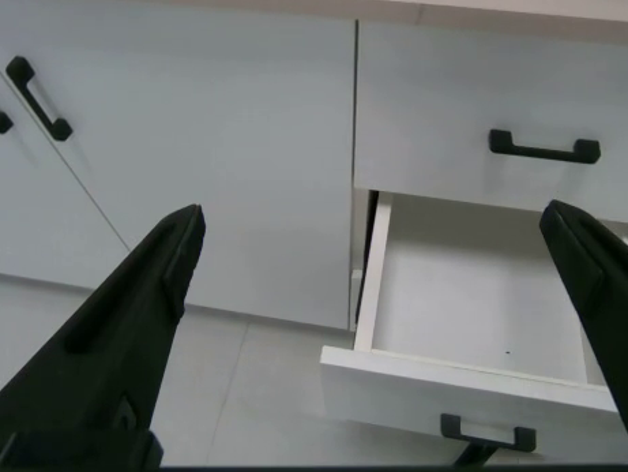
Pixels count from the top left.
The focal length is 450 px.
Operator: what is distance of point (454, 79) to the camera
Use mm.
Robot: Measured from the camera, point (454, 79) is 380 mm away.
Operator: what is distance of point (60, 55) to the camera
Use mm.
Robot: Measured from the camera, point (60, 55) is 450 mm away.
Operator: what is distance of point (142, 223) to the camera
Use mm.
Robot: Measured from the camera, point (142, 223) is 668 mm away.
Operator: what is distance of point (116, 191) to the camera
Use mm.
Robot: Measured from the camera, point (116, 191) is 619 mm away.
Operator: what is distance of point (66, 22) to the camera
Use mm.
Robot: Measured from the camera, point (66, 22) is 414 mm away.
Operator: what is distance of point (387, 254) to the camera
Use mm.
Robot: Measured from the camera, point (387, 254) is 665 mm away.
